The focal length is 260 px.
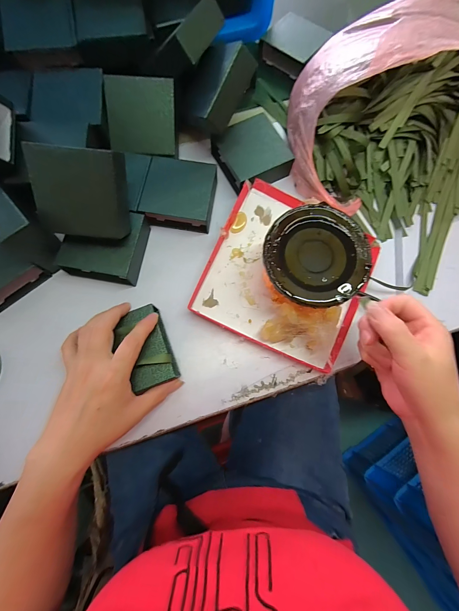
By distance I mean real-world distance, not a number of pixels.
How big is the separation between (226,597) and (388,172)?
0.51 metres

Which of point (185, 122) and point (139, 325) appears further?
point (185, 122)

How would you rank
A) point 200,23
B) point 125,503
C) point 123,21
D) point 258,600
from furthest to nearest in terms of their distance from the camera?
point 125,503 → point 123,21 → point 200,23 → point 258,600

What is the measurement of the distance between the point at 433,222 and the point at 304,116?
24.3 cm

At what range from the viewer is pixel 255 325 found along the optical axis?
34.4cm

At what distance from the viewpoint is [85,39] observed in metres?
0.36

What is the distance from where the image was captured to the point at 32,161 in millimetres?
275

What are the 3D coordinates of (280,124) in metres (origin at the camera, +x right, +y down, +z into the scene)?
(0.083, -0.293, 0.428)

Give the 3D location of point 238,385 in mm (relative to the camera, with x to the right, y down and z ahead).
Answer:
(11, 100, 331)

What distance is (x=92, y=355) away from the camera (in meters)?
0.27

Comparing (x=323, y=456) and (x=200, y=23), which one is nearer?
(x=200, y=23)

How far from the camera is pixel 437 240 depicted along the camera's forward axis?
38.3 centimetres

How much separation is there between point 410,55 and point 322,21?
372mm

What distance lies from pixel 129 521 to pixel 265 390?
0.31 m

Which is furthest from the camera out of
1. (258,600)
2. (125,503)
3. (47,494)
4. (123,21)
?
(125,503)

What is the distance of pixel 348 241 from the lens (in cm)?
29.6

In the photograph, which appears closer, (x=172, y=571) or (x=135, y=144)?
(x=172, y=571)

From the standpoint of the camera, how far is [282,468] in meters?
0.41

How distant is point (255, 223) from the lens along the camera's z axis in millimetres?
368

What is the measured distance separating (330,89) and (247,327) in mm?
332

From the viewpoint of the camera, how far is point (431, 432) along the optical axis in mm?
235

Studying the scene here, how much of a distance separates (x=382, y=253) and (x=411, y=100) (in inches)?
8.65

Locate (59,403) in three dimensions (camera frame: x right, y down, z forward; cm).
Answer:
(-16.8, 9.7, 26.1)
